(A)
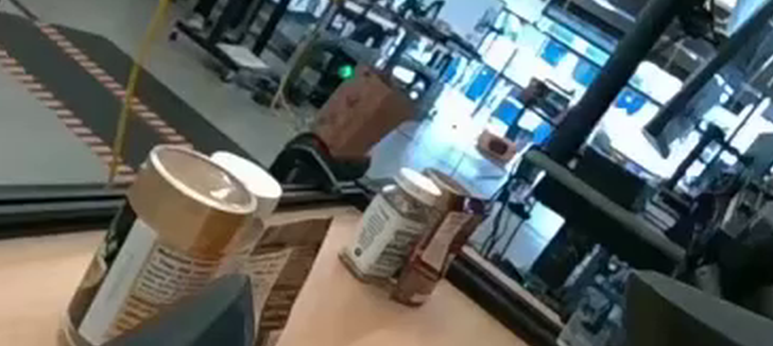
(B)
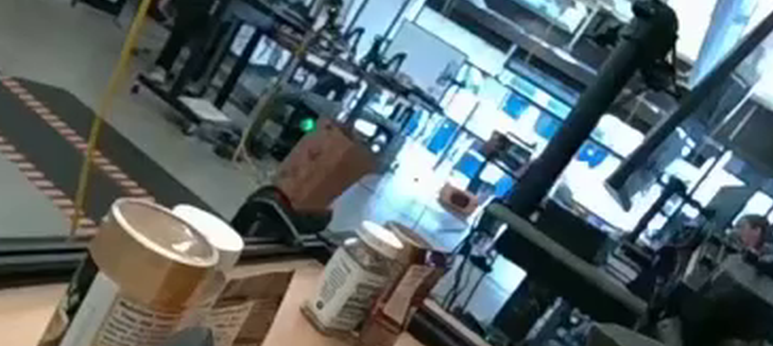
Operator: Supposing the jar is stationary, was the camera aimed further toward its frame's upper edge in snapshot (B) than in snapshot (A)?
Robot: yes
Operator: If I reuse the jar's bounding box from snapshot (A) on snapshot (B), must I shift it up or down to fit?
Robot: down
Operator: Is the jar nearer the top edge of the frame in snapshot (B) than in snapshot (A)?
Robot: no
